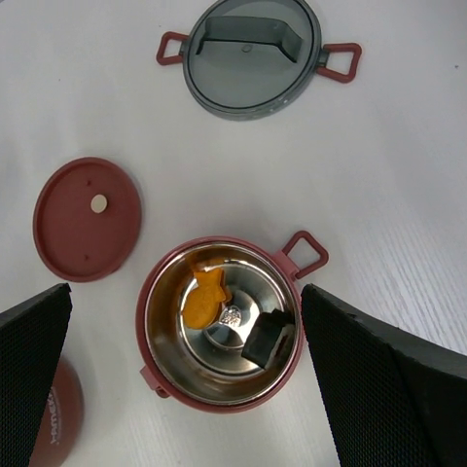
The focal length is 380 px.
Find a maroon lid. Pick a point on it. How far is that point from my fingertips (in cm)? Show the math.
Where the fingertips would meet: pixel (182, 288), depth ≈ 14.9 cm
Maroon lid: pixel (88, 209), depth ≈ 44.5 cm
Ahead = object depth - fingertip depth = 44.5 - 14.9 = 29.6 cm
Right of the fingertips ≈ -11.8 cm
Down from the fingertips ≈ -5.2 cm
Straight-line distance = √(ahead² + right² + down²) = √(29.6² + (-11.8)² + (-5.2)²) = 32.3 cm
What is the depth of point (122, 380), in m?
0.41
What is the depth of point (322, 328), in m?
0.12
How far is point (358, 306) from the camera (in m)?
0.34
